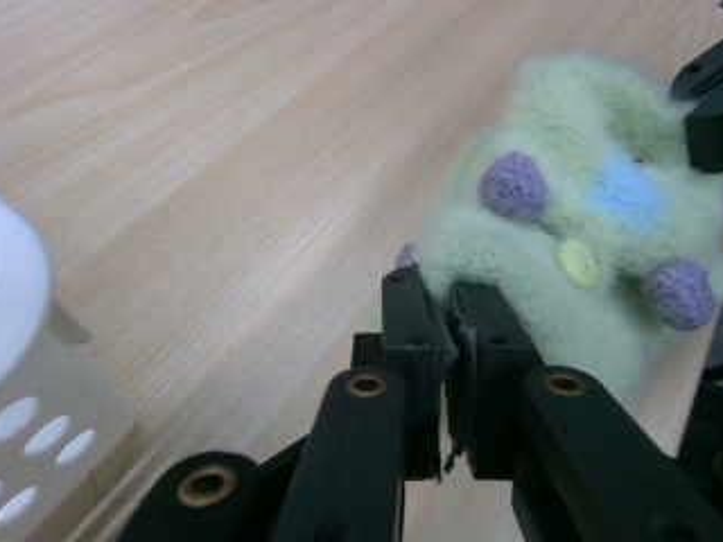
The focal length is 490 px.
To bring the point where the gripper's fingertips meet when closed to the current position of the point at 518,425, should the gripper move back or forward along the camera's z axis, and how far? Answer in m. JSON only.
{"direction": "back", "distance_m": 0.040}

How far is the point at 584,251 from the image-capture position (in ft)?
0.366

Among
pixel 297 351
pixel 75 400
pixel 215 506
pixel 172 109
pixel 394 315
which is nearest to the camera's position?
pixel 215 506

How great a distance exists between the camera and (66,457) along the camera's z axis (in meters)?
0.114

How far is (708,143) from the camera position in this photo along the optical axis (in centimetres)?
11.5

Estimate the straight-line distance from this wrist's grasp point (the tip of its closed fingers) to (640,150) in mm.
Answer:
67

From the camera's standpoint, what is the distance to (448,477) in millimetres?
141

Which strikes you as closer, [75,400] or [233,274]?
[75,400]

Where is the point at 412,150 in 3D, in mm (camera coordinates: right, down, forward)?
(22, -51, 205)

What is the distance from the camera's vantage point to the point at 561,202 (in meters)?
0.114

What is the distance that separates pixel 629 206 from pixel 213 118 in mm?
159

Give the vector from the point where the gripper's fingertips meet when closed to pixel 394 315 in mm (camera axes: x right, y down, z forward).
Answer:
(-12, 0, -30)

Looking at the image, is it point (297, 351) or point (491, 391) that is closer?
point (491, 391)

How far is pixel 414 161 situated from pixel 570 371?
0.146 metres

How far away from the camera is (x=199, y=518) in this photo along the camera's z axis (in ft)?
0.173

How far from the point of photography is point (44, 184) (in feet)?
0.584

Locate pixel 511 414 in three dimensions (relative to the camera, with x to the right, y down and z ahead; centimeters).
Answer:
(2.3, 2.2, 7.3)

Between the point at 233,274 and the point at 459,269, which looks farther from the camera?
the point at 233,274

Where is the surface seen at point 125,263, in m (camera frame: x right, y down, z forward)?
(-0.077, -0.003, 0.165)

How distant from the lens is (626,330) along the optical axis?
109mm

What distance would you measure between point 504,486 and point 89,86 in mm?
214

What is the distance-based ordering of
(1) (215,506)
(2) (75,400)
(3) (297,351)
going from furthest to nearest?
(3) (297,351) → (2) (75,400) → (1) (215,506)

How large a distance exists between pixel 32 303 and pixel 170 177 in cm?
12.7

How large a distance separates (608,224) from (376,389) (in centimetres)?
7.7

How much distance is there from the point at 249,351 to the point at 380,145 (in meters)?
0.102

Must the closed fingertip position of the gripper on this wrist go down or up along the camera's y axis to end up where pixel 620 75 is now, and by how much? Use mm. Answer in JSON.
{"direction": "up", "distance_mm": 58}

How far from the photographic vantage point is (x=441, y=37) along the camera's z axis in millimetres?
248
